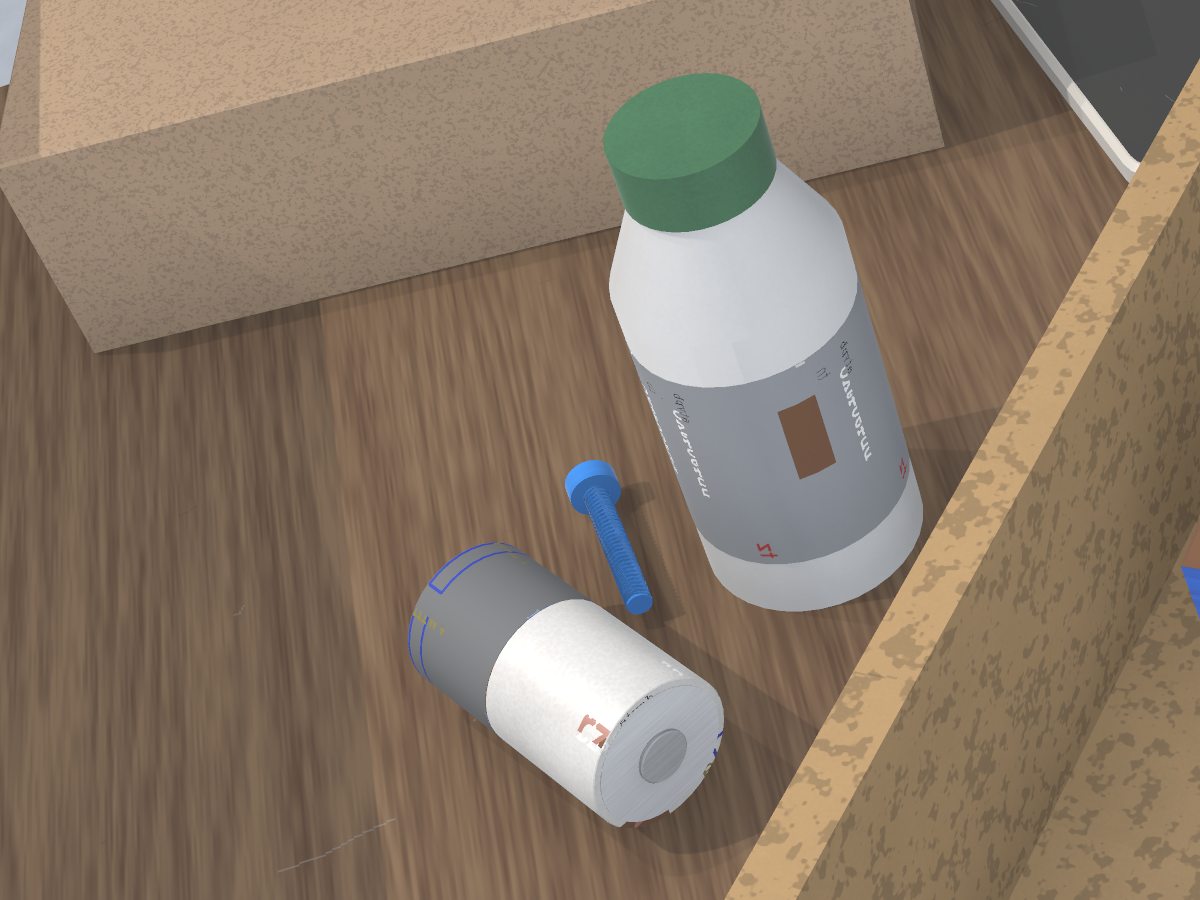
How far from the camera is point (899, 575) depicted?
1.810 ft

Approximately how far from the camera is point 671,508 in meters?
0.584

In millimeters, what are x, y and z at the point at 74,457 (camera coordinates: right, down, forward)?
(-128, 2, 653)

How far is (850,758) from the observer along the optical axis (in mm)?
426

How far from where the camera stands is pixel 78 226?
2.133 feet

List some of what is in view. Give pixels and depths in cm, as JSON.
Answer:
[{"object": "bolt", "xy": [599, 502], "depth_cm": 57.9}]

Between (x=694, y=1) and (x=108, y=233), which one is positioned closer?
(x=694, y=1)

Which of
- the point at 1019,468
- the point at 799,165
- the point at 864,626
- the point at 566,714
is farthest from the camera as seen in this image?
the point at 799,165

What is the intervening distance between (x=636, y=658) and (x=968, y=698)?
8.2cm

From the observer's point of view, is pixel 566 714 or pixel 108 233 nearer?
pixel 566 714

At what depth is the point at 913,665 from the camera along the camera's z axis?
0.436 meters

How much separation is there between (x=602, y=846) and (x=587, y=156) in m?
0.188

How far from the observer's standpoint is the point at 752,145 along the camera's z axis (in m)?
0.486

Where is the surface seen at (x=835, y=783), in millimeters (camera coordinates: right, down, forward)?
(37, 53, 423)

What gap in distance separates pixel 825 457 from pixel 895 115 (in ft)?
0.460

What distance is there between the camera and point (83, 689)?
59.6 centimetres

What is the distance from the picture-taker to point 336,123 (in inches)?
24.85

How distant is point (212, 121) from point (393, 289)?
0.213ft
